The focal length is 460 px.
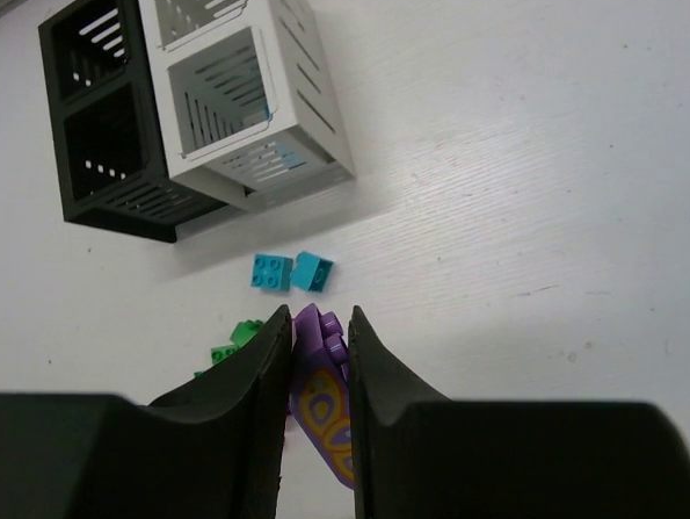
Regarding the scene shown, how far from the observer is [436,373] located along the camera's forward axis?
37.9cm

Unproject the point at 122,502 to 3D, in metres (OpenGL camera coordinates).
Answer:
(-0.021, -0.023, -0.042)

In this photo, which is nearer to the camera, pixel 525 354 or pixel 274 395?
pixel 274 395

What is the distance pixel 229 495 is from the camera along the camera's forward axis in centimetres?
6.8

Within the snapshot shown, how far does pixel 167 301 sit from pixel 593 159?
42.2cm

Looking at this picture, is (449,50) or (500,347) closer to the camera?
(500,347)

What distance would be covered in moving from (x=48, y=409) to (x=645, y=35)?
1.476 ft

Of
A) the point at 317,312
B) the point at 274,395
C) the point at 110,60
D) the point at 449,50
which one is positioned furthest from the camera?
the point at 110,60

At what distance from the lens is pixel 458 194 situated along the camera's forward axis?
1.278 feet

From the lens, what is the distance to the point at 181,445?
49mm

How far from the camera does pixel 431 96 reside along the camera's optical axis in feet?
1.34

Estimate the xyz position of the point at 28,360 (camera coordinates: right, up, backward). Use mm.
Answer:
(-387, -123, -543)

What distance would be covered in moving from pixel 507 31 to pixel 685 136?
0.535 feet

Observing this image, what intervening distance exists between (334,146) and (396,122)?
0.08m

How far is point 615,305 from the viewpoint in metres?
0.34

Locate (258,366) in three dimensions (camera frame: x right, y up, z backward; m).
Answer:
(-0.018, -0.023, -0.095)

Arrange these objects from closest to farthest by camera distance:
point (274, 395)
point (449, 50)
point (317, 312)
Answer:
point (274, 395), point (317, 312), point (449, 50)

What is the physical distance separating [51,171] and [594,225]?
0.61 m

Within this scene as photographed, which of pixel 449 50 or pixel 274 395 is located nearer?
pixel 274 395

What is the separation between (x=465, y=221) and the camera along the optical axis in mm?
385

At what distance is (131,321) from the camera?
0.49 m

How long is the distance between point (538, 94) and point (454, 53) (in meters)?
0.08

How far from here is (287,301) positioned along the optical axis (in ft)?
1.42
